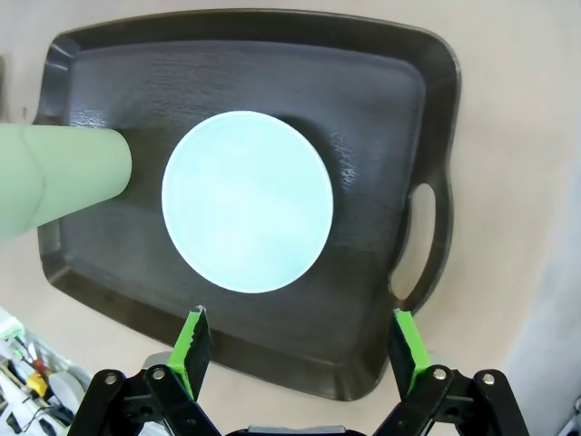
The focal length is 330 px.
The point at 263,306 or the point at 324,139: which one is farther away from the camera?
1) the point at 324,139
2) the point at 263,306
2
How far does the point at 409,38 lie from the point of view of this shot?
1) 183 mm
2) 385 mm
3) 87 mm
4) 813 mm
1
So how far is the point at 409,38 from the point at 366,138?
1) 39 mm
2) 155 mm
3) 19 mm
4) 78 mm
4
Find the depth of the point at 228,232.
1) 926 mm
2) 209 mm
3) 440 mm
2
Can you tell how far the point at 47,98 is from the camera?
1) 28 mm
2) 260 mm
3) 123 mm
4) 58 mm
2
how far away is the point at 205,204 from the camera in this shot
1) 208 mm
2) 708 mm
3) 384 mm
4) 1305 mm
1
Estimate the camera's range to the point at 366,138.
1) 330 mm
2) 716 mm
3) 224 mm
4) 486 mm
3
